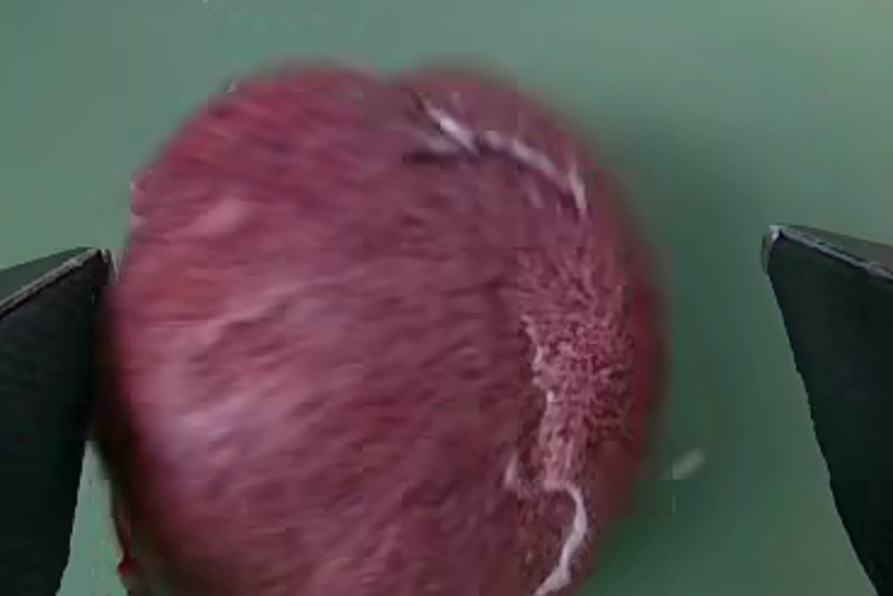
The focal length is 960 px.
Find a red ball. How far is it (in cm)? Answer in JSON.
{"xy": [381, 318], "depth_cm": 8.2}
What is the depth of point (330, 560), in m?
0.078
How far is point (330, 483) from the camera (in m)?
0.078
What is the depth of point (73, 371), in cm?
8.5
